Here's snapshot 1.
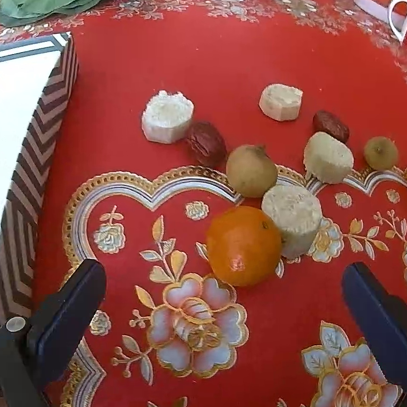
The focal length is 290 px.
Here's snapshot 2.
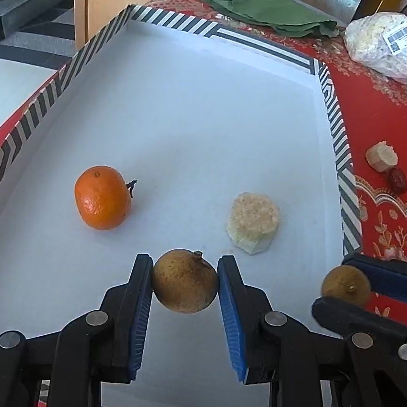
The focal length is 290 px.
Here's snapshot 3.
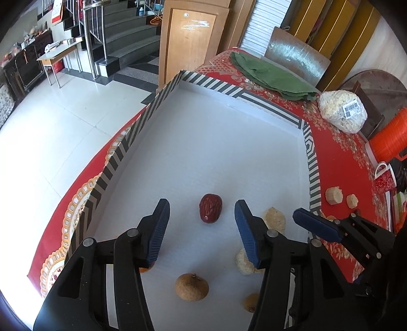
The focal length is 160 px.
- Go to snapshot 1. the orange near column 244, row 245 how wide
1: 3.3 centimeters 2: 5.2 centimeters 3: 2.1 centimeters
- 1
